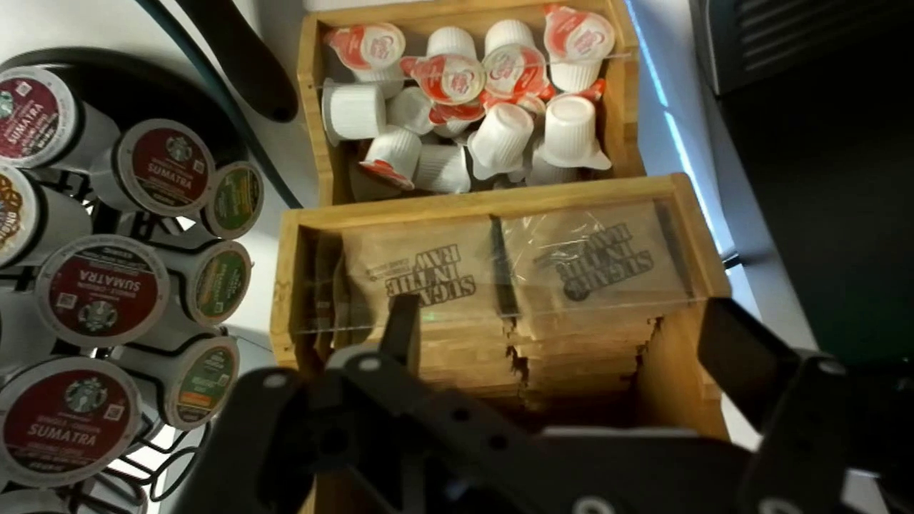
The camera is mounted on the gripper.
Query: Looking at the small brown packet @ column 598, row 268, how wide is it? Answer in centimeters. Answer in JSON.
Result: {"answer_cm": 7}
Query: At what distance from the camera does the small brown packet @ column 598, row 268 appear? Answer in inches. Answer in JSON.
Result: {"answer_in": 8}
